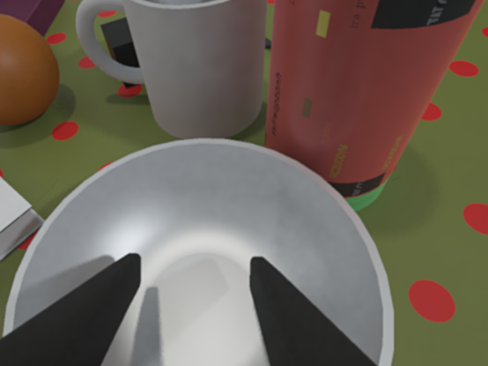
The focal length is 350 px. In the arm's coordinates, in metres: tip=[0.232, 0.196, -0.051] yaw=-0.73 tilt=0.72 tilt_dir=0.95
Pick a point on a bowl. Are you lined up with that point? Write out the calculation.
Bowl: at (205, 260)
Where the gripper would land if lowered vertically: (200, 289)
Offset right in the picture ≈ 0.002 m
Offset up in the picture ≈ 0.014 m
Picture right, in the arm's axes = (cos(yaw), sin(yaw)) = (cos(-0.73), sin(-0.73)) = (0.745, -0.667)
Picture up, in the arm's axes = (-sin(yaw), cos(yaw)) = (0.667, 0.745)
Move = offset right × picture right + offset up × picture up = 0.002 × (0.745, -0.667) + 0.014 × (0.667, 0.745) = (0.011, 0.009) m
New position = tip + move = (0.232, 0.196) + (0.011, 0.009) = (0.243, 0.205) m
Distance to move = √(0.011² + 0.009²) = 0.014 m
Lined up (within 0.02 m)? 0.014 < 0.02, so yes
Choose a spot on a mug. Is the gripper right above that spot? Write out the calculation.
Mug: at (189, 41)
Where the gripper would land if lowered vertically: (200, 289)
Offset right in the picture ≈ -0.003 m
Offset up in the picture ≈ 0.093 m
Picture right, in the arm's axes = (cos(yaw), sin(yaw)) = (cos(-0.73), sin(-0.73)) = (0.745, -0.667)
Picture up, in the arm's axes = (-sin(yaw), cos(yaw)) = (0.667, 0.745)
Move = offset right × picture right + offset up × picture up = -0.003 × (0.745, -0.667) + 0.093 × (0.667, 0.745) = (0.060, 0.071) m
New position = tip + move = (0.232, 0.196) + (0.060, 0.071) = (0.292, 0.267) m
Distance to move = √(0.060² + 0.071²) = 0.093 m
Lined up (within 0.02 m)? 0.093 ≥ 0.02, so no
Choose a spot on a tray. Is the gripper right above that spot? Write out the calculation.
Tray: at (2, 1)
Where the gripper would land if lowered vertically: (200, 289)
Offset right in the picture ≈ -0.210 m
Offset up in the picture ≈ 0.290 m
Picture right, in the arm's axes = (cos(yaw), sin(yaw)) = (cos(-0.73), sin(-0.73)) = (0.745, -0.667)
Picture up, in the arm's axes = (-sin(yaw), cos(yaw)) = (0.667, 0.745)
Move = offset right × picture right + offset up × picture up = -0.210 × (0.745, -0.667) + 0.290 × (0.667, 0.745) = (0.037, 0.356) m
New position = tip + move = (0.232, 0.196) + (0.037, 0.356) = (0.269, 0.552) m
Distance to move = √(0.037² + 0.356²) = 0.358 m
Lined up (within 0.02 m)? 0.358 ≥ 0.02, so no
